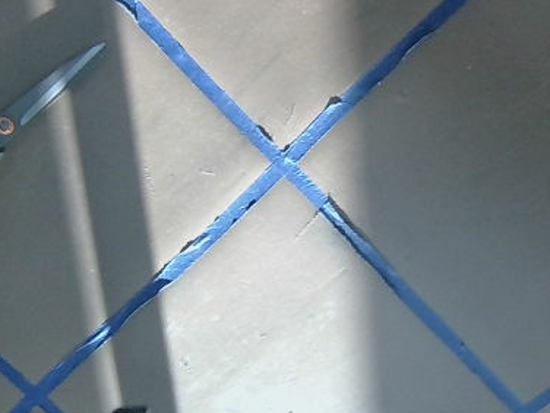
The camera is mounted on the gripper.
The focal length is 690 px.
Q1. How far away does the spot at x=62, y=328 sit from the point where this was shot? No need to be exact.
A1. Roughly 0.45 m.

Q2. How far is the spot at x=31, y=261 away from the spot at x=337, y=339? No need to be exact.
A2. Roughly 0.20 m.

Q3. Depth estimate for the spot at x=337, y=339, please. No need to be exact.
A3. Roughly 0.45 m.

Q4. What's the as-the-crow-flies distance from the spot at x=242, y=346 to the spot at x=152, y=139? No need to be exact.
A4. Roughly 0.14 m.

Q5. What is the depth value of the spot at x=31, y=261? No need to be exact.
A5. Roughly 0.44 m.

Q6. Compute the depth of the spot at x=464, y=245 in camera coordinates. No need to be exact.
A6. Roughly 0.43 m.

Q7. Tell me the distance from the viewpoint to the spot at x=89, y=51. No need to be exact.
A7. Roughly 0.42 m.

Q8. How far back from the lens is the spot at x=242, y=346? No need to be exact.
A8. Roughly 0.45 m.

